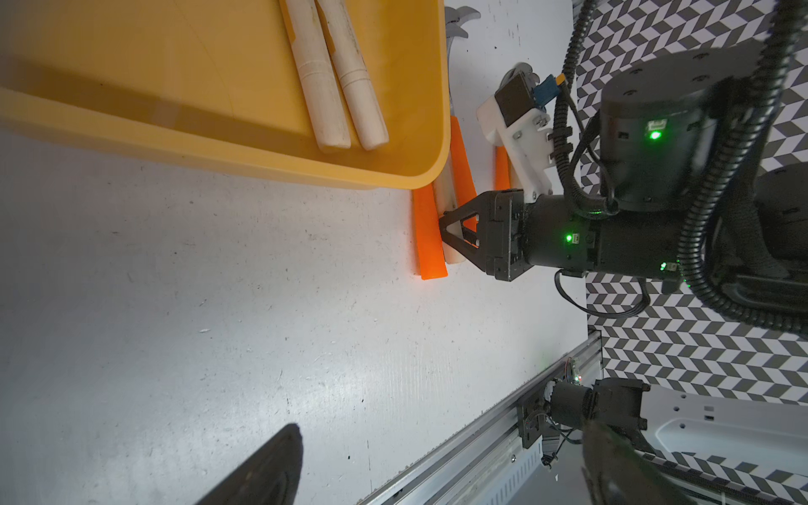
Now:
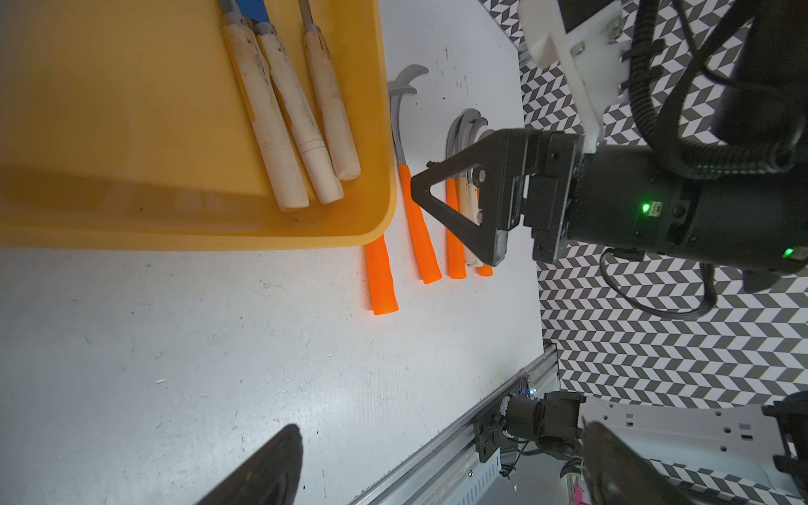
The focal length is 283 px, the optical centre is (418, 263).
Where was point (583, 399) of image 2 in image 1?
[647, 387]
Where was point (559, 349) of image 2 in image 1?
[604, 336]
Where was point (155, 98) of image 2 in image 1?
[195, 10]
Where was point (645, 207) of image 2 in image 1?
moved
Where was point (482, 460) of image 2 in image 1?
[525, 445]
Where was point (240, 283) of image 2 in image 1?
[285, 231]
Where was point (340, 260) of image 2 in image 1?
[387, 217]
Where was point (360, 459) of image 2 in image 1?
[404, 433]
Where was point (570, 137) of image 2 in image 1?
moved
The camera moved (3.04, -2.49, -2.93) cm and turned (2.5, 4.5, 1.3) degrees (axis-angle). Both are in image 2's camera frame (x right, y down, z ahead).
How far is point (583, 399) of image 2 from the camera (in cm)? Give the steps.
Match in image 1: (647, 387)
Lens distortion: small, but non-square pixels can throw off triangulation
Depth ≈ 40.1 cm
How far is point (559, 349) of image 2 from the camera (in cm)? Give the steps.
Match in image 1: (604, 336)
Lens distortion: small
Without the rotation = (604, 336) rotated by (-2.5, -4.5, -1.3) degrees = (577, 342)
Disparity in x = 577 − 559 = 18 px
Pixels from centre = 577 − 418 = 159 px
Depth = (focal length × move right − pixels from centre × move ahead) / disparity = (283 × 3.04 − 159 × (-2.93)) / 18 = (860.32 − (-465.87)) / 18 = 1326.19 / 18 = 73.7 cm
